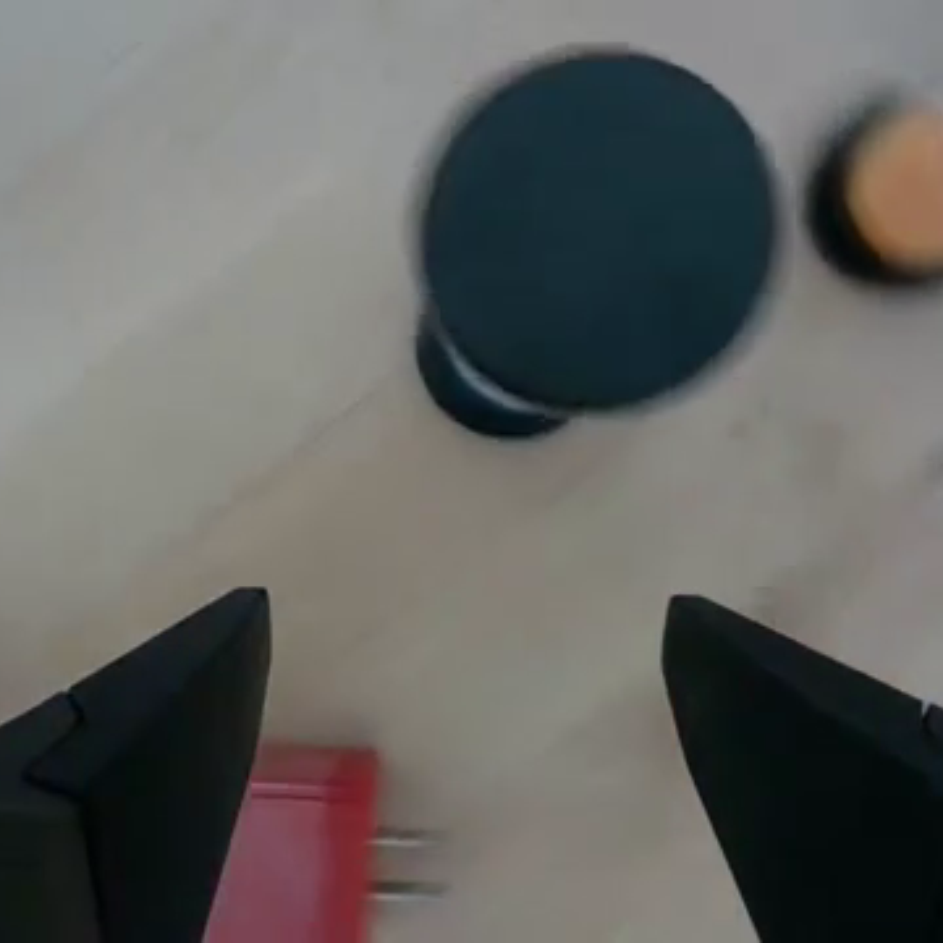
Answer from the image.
Given the black-capped hourglass located at (593, 223) and the red block located at (313, 836), return the one farther from the camera.
Answer: The red block.
How much jaw opening does the black-capped hourglass located at (593, 223) require?
Answer: 0.045 m.
